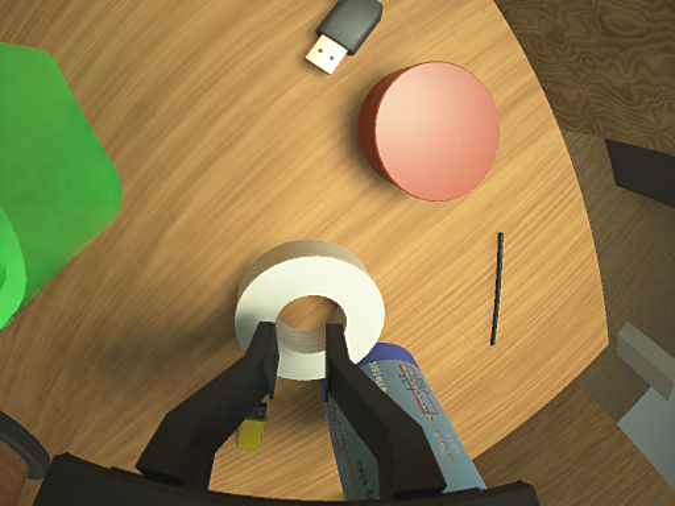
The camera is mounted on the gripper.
Determine whether pixel (662,278) is positioned at a distance of less than 0.76 m from the camera.
A. No B. Yes
Answer: A. No
Which is more close to camera, the USB stick at (252,430) or the cylinder at (430,131)?
A. the USB stick B. the cylinder
Answer: B. the cylinder
Looking at this photo, what's the depth of the plug at (343,32)?
A. 0.058 m B. 0.106 m C. 0.352 m D. 0.193 m
Answer: B. 0.106 m
